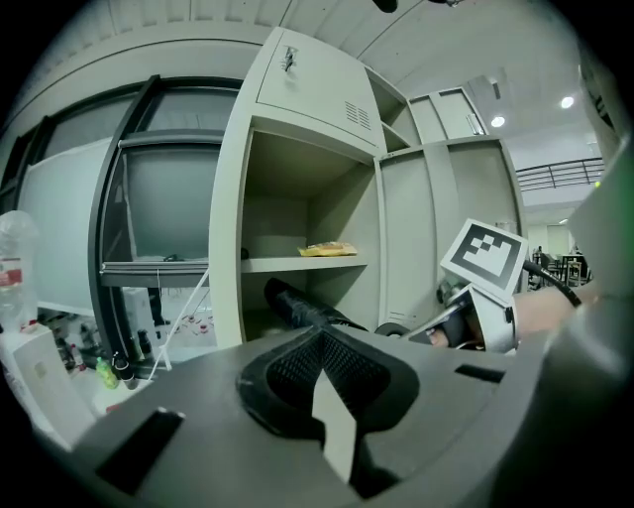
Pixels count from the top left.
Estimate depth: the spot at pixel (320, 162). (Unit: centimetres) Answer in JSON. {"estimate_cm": 33.6}
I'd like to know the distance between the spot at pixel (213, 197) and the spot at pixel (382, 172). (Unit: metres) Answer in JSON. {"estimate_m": 0.304}
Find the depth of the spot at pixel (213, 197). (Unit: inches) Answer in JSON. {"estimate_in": 5.6}
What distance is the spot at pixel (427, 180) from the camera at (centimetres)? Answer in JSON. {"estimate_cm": 21.7}
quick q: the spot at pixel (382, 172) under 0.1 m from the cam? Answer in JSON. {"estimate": false}
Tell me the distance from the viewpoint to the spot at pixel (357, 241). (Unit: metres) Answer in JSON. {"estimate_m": 0.362}
